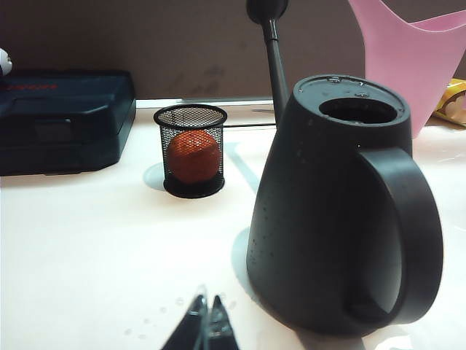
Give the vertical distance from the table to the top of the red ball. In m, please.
Roughly 0.082 m
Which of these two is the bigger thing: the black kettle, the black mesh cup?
The black kettle
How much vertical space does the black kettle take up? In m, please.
Roughly 0.170 m
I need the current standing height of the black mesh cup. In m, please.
Roughly 0.094 m
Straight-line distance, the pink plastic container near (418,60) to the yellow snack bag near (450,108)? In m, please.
Roughly 0.218 m
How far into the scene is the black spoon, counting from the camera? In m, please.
Roughly 0.399 m
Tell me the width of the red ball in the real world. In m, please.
Roughly 0.064 m
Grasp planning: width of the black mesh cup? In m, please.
Roughly 0.073 m
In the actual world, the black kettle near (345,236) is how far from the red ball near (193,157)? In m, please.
Roughly 0.224 m
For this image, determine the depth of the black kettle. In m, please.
Roughly 0.214 m
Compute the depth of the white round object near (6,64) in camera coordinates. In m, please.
Roughly 0.528 m
